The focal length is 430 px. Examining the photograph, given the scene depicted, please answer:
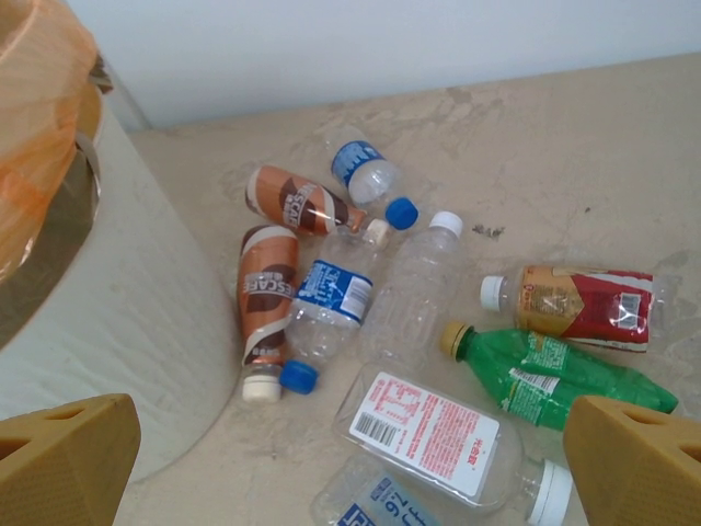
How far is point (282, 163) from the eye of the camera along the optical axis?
583 millimetres

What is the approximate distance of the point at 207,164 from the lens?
62.1cm

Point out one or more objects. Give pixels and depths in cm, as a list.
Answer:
- loose bottles (329, 302): 38.6 cm

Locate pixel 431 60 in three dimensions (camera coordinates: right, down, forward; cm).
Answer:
(11.5, -27.5, 59.2)

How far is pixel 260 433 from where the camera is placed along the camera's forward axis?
36.6 cm

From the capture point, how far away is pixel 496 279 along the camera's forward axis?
36.9cm

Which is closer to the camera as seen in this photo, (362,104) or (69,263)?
(69,263)

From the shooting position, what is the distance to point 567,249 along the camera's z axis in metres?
0.410

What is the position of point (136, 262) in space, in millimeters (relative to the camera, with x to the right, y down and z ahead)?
(-125, 1, 254)

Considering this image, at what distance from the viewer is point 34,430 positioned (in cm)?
7.4

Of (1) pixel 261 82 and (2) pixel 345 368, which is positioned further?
(1) pixel 261 82

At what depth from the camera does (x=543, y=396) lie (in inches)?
11.53

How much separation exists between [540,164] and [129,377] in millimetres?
450

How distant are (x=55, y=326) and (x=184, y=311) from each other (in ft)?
0.320

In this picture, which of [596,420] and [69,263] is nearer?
[596,420]

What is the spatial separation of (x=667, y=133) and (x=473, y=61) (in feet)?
0.821

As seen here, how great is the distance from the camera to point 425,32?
56.2cm

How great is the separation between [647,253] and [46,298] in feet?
1.501
